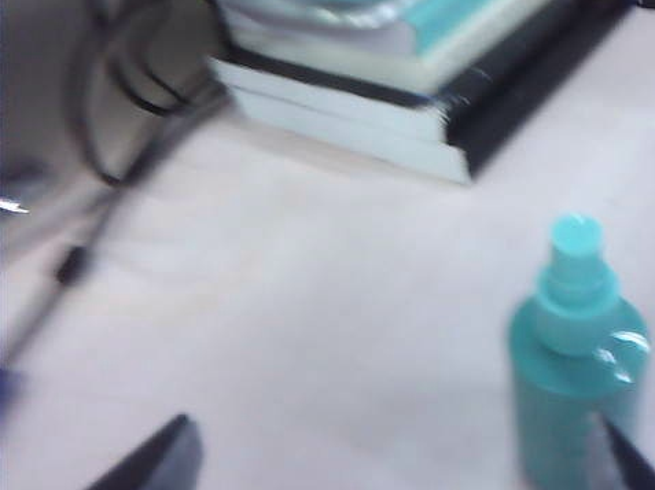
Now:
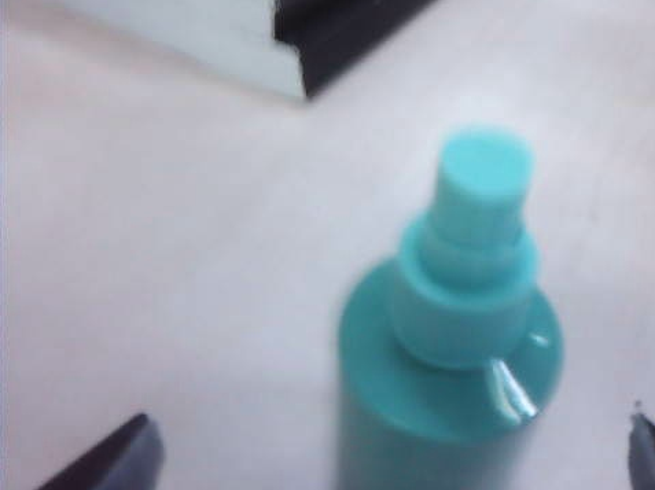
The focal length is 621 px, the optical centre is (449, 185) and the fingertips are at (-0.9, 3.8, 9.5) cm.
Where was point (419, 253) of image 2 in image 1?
[547, 288]
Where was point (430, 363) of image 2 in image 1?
[561, 353]
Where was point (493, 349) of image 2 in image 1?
[598, 341]
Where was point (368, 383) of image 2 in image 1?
[528, 368]
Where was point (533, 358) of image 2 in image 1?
[627, 346]
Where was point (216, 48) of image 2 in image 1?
[403, 153]
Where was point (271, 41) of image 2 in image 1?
[442, 145]
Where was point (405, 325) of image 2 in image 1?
[545, 332]
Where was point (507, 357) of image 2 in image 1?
[608, 346]
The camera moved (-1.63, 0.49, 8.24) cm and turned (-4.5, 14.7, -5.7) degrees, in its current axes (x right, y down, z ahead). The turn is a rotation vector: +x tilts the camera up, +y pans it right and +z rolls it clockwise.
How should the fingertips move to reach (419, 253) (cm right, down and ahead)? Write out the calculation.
Match in image 1: (547, 288)
Lens distortion: small
Without the rotation = (547, 288) rotated by (4.5, -14.7, 5.7) degrees = (379, 239)
Shift in x = 379 - 419 = -40 px
Pixels from centre = 379 - 449 = -70 px
Depth = (focal length * move right - pixels from centre * move ahead) / shift = (621 * (-1.63) - (-70) * 8.24) / (-40) = (-1012.23 - (-576.8)) / (-40) = -435.43 / (-40) = 10.9 cm
Right of the camera = (x - centre x) * depth / focal length = (419 - 449) * 10.9 / 621 = -0.5 cm
Down from the camera = (y - centre y) * depth / focal length = (253 - 185) * 10.9 / 621 = 1.2 cm
Offset = (right, down, depth) - fingertips = (-0.5, 1.2, 10.9) - (-0.9, 3.8, 9.5) = (0.4, -2.6, 1.4) cm
Between the fingers? no
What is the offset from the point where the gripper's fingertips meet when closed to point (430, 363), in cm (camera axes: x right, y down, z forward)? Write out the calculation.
Match in image 1: (561, 353)
Lens distortion: small
Without the rotation = (561, 353) rotated by (4.5, -14.7, 5.7) degrees = (386, 302)
Shift in y = 302 - 363 = -61 px
Pixels from centre = 302 - 185 = 117 px
Depth = (focal length * move down - pixels from centre * move ahead) / shift = (621 * 0.49 - 117 * 8.24) / (-61) = (304.29 - 964.08) / (-61) = -659.79 / (-61) = 10.8 cm
Right of the camera = (x - centre x) * depth / focal length = (430 - 449) * 10.8 / 621 = -0.3 cm
Down from the camera = (y - centre y) * depth / focal length = (363 - 185) * 10.8 / 621 = 3.1 cm
Offset = (right, down, depth) - fingertips = (-0.3, 3.1, 10.8) - (-0.9, 3.8, 9.5) = (0.6, -0.7, 1.3) cm
Between the fingers? maybe
